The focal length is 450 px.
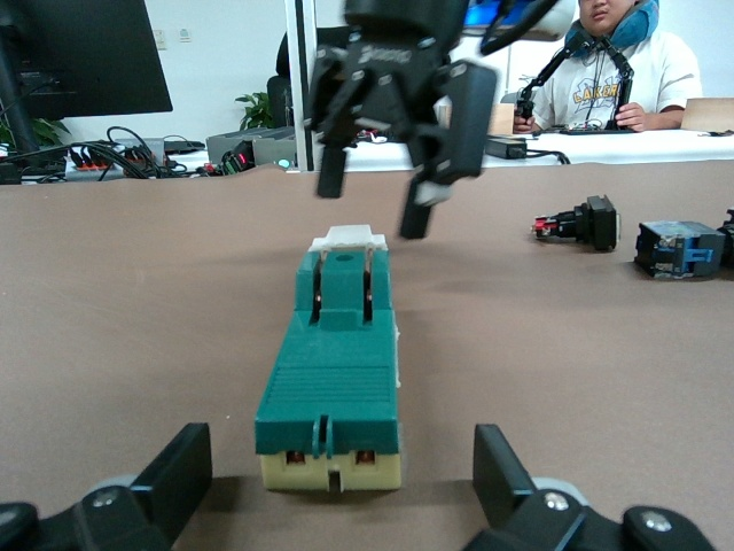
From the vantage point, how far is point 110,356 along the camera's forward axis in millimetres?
223

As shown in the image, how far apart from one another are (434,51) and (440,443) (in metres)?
0.200

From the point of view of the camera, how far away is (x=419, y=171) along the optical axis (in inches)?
9.57

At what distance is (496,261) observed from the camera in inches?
13.10

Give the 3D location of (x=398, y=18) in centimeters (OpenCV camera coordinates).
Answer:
(1.5, -14.0, 23.6)

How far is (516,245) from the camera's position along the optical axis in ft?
1.199

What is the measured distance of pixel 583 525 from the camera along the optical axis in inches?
3.89

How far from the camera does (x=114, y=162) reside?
0.759 metres

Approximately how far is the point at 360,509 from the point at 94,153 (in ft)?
2.787

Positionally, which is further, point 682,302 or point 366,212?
point 366,212

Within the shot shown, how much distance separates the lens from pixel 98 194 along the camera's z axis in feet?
2.030

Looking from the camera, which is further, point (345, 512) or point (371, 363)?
point (371, 363)

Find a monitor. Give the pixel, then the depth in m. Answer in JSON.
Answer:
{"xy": [80, 52], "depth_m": 0.800}

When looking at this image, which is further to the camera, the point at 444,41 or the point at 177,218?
the point at 177,218

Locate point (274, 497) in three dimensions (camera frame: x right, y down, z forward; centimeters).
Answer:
(-3.1, 6.9, 14.1)

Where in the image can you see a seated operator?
(657, 78)

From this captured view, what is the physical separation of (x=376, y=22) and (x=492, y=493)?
0.781ft

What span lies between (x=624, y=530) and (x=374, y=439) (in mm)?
66

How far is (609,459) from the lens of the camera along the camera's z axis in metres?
0.152
